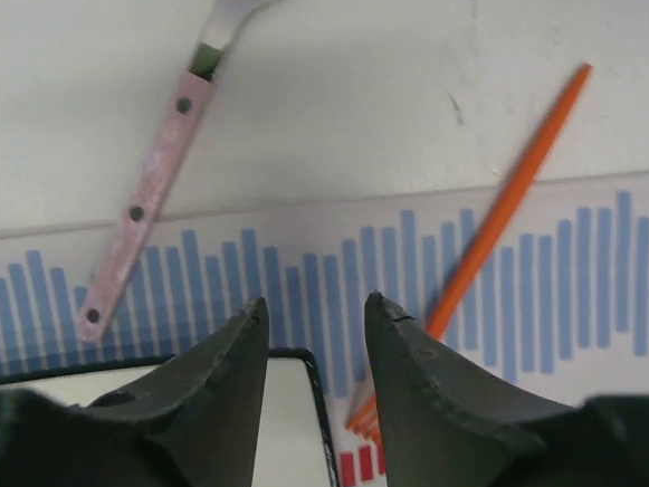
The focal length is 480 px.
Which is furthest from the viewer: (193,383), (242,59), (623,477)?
(242,59)

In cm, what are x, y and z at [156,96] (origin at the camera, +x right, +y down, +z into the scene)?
(-6.8, -5.9, 19.4)

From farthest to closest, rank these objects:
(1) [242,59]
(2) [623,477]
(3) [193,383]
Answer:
1. (1) [242,59]
2. (3) [193,383]
3. (2) [623,477]

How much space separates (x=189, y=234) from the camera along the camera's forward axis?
0.200 m

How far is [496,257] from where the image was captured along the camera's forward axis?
7.97 inches

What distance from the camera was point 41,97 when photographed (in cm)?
19.4

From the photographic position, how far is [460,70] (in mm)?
195

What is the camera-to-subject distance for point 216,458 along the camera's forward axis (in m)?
0.075

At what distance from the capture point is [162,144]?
19.7 centimetres

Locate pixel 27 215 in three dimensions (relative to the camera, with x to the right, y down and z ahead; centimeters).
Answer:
(-12.4, -1.2, 19.9)

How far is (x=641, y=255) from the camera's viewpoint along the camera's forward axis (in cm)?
20.3

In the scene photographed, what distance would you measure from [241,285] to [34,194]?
9.4 cm

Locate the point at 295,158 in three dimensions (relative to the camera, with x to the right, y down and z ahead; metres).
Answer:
(-0.012, -0.035, 0.198)

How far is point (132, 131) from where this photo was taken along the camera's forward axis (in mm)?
196

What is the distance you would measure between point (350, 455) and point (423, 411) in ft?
0.496

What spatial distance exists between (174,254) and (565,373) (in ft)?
0.577

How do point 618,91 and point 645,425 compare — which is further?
point 618,91

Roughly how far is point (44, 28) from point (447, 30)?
16.1cm

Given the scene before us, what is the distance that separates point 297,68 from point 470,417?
16.5 cm

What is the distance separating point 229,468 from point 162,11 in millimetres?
175

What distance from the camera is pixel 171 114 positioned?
7.69 inches

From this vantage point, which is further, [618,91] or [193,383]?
[618,91]
